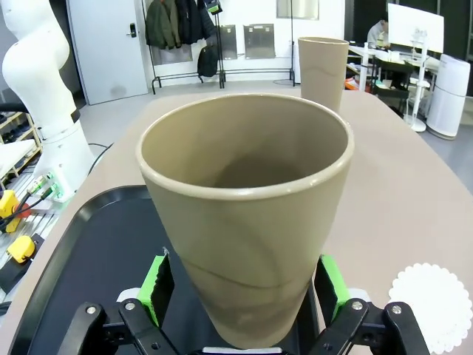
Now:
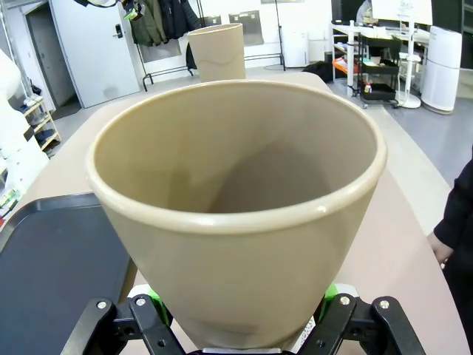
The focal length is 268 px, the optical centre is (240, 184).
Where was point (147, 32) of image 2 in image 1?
[162, 34]
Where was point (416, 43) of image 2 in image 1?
[425, 69]
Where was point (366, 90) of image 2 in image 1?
hidden
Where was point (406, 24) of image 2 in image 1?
[418, 50]
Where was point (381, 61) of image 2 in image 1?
[392, 85]
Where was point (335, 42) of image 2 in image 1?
[348, 62]
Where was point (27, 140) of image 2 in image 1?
[74, 121]
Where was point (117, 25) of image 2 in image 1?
[132, 24]
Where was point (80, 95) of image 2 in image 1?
[87, 91]
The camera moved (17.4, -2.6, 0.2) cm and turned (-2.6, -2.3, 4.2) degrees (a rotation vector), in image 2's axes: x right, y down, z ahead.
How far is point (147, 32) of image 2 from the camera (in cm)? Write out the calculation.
Match in image 1: (162, 34)
Lens distortion: too large to triangulate
Depth by eye ~ 296.7 cm
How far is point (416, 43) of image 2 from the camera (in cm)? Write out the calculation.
Match in image 1: (425, 69)
Lens distortion: too large to triangulate
Depth by eye ~ 213.7 cm
